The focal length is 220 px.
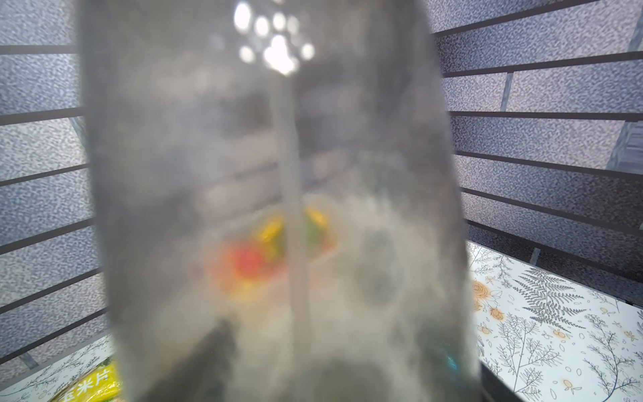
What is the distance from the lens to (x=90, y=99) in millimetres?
357

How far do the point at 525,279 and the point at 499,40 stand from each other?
1.508 feet

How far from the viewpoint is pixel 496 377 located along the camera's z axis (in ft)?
0.224

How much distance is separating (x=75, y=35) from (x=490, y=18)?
744 mm

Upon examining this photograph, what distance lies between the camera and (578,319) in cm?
37.3

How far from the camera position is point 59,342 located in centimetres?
44.0

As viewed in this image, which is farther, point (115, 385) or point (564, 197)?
point (564, 197)

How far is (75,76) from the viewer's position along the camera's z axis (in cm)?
37.5

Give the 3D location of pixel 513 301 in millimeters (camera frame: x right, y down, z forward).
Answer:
(347, 175, 414)

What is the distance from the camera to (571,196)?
45.3cm

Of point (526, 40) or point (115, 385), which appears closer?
point (115, 385)

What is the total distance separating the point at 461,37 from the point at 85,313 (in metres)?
0.974

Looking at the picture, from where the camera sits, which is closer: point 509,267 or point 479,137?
point 509,267

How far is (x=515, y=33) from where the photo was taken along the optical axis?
442mm

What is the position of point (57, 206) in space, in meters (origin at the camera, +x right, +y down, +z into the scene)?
(-0.471, 0.010, 0.396)

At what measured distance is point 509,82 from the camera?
1.543 ft

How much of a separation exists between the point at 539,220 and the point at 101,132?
86.0 centimetres

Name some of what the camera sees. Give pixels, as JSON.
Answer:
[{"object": "thin dip tube", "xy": [292, 194]}, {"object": "held bottle", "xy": [243, 174]}]
